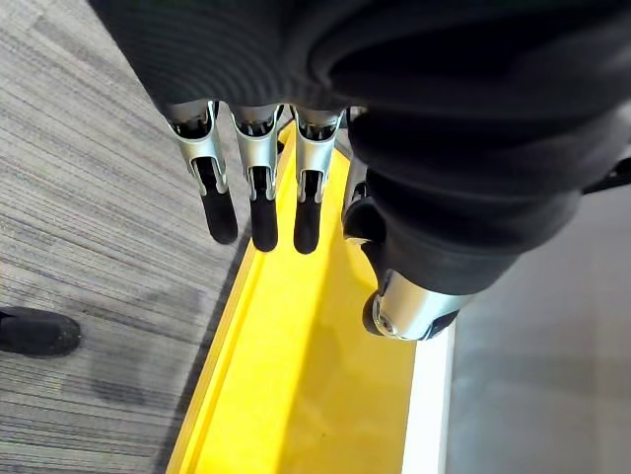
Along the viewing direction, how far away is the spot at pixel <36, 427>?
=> 43.9 centimetres
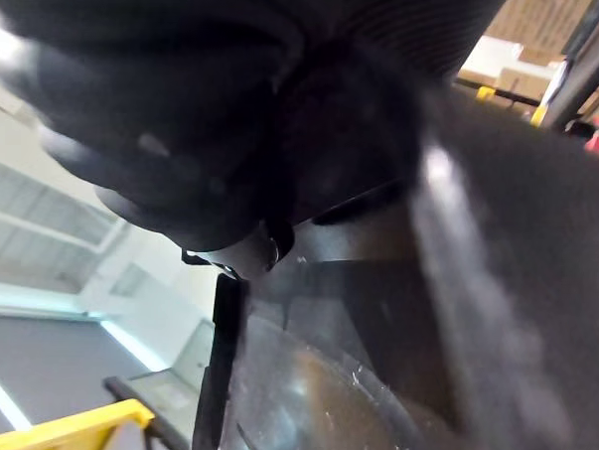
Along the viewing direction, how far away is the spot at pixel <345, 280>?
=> 10.9 centimetres
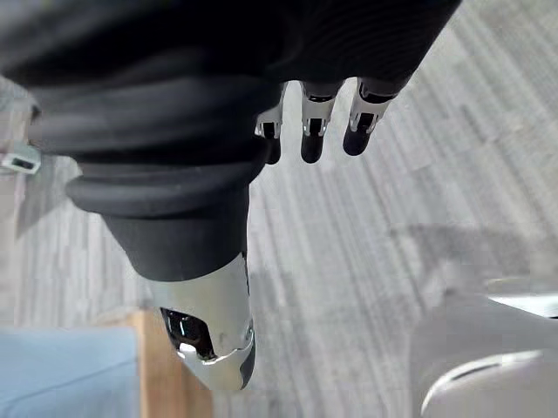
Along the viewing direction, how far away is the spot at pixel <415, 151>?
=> 58.3 centimetres
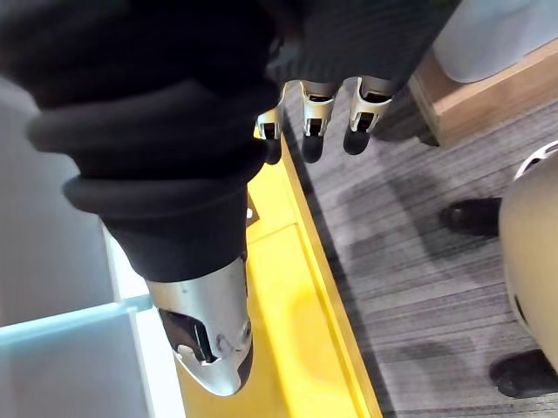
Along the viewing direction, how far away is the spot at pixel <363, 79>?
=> 12.2 centimetres
